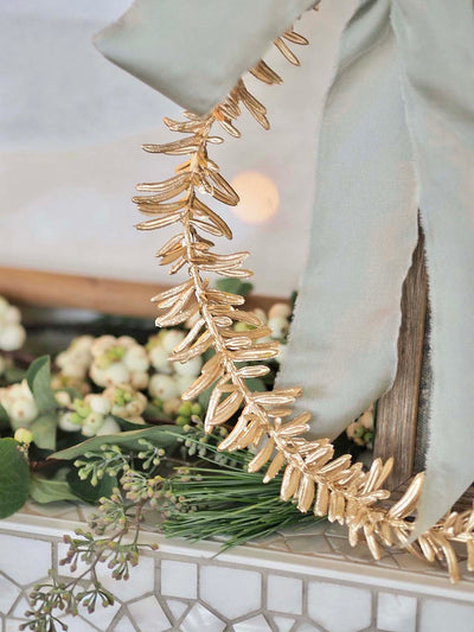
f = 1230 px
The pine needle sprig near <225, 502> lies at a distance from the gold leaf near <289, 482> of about 9.6 cm.
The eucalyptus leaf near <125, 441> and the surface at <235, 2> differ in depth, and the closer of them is the surface at <235, 2>.
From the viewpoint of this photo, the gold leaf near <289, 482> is 71.7 cm away.
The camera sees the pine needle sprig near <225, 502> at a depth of 80.1 cm.
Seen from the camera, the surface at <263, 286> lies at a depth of 104.6 cm.
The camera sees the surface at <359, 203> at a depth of 70.4 cm.
